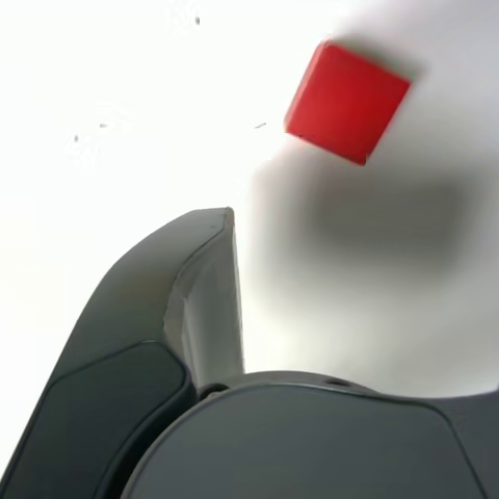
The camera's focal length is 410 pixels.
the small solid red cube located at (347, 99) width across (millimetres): 46
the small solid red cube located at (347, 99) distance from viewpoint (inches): 7
